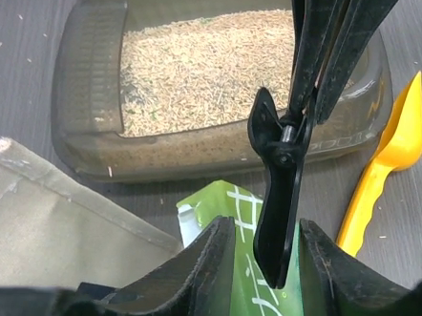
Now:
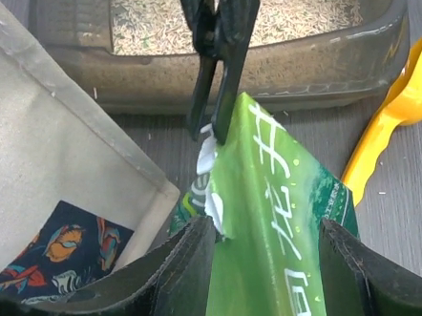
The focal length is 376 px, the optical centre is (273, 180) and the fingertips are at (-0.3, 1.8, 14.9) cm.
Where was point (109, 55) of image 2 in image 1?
[119, 138]
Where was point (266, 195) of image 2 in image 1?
[248, 273]
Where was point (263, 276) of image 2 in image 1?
out of view
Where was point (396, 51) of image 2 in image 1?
[379, 105]
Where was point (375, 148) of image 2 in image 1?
[371, 195]
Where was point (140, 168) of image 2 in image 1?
[151, 239]
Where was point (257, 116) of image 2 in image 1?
[236, 199]
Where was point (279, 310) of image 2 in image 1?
out of view
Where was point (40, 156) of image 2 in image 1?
[62, 249]
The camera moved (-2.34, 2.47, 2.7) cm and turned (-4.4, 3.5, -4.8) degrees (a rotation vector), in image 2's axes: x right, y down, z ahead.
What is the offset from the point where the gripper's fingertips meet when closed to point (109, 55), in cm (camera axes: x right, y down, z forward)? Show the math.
Match in image 1: (119, 138)
Lens distortion: small
Corrected for the turn = (119, 138) rotated by (4.4, -3.5, 4.8) degrees = (95, 93)
Shift in y = 93 - 55 = 38 px
Pixels from centre = 93 - 180 = -87 px
Depth = (focal length * move down - pixels from centre * move ahead) / shift = (376 * 2.47 - (-87) * 2.7) / 38 = (928.72 - (-234.9)) / 38 = 1163.62 / 38 = 30.6 cm
Right of the camera: about -13.5 cm
Down from the camera: about -10.2 cm
Offset = (right, down, depth) - fingertips = (-13.5, -10.2, 30.6) - (-0.3, 1.8, 14.9) = (-13.2, -12.0, 15.7) cm
If I closed now, would that point be between the fingertips? no
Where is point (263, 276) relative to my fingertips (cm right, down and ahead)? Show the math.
Match in image 1: out of view, so can't triangulate
Depth: about 17.4 cm
Right of the camera = (x - centre x) * depth / focal length = (263 - 273) * 17.4 / 376 = -0.5 cm
Down from the camera = (y - centre y) * depth / focal length = (276 - 180) * 17.4 / 376 = 4.4 cm
Offset = (right, down, depth) - fingertips = (-0.5, 4.4, 17.4) - (-0.3, 1.8, 14.9) = (-0.2, 2.6, 2.5) cm
If I closed now, would that point be between the fingertips? no
